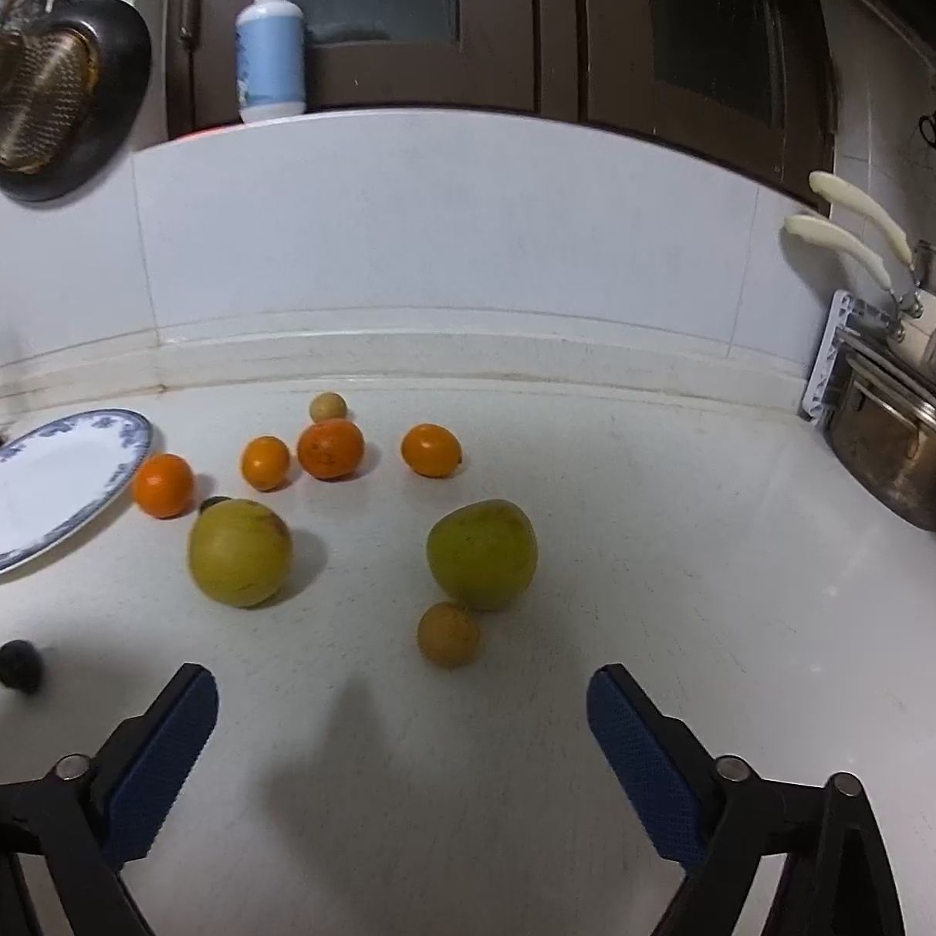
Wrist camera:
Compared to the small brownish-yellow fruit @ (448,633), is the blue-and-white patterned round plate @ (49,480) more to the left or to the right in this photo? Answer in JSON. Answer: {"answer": "left"}
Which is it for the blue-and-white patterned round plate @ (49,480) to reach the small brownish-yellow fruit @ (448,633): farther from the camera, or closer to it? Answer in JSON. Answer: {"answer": "closer"}
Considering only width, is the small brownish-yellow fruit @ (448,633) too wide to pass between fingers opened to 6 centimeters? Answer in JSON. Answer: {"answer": false}
